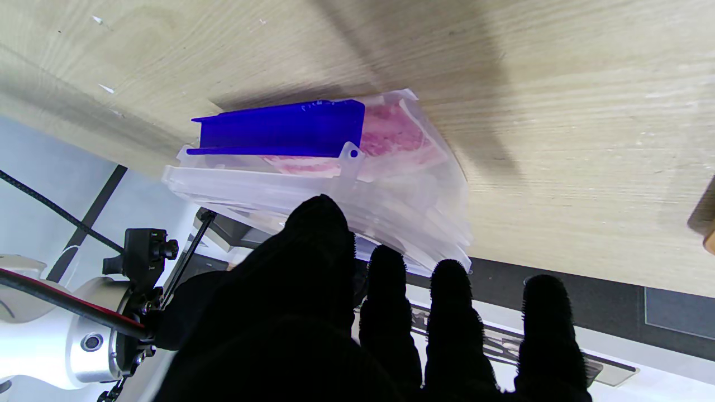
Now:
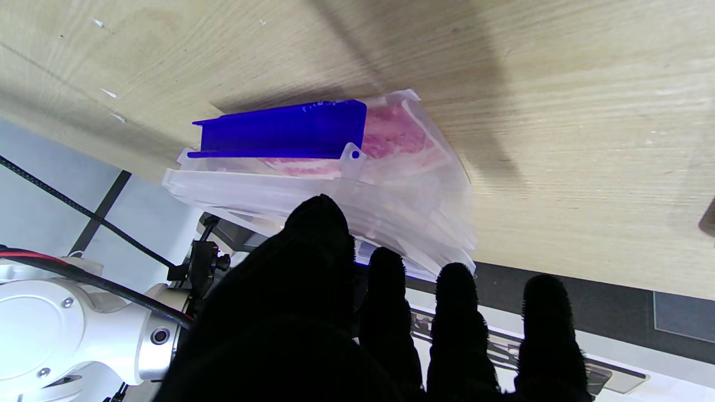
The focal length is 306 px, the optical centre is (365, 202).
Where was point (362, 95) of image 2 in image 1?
[361, 94]
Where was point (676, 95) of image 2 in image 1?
[665, 98]
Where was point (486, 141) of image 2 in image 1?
[482, 140]
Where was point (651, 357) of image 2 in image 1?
[642, 351]
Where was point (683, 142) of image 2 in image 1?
[672, 143]
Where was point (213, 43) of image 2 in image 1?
[213, 41]
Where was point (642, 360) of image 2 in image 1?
[632, 354]
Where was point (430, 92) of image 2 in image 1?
[427, 92]
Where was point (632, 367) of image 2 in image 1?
[622, 360]
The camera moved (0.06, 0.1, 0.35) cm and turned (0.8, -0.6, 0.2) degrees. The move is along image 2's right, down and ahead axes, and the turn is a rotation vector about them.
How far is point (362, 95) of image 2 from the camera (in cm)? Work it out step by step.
Match in image 1: (361, 94)
Lens distortion: small
Without the rotation = (361, 94) rotated by (-0.8, 0.6, -0.2) degrees = (364, 99)
Parallax in y = 99 - 95 = 4 px, too small to triangulate
Depth ≈ 16.8 cm
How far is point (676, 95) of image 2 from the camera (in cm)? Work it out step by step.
Match in image 1: (665, 98)
Lens distortion: too large to triangulate
Depth ≈ 11.0 cm
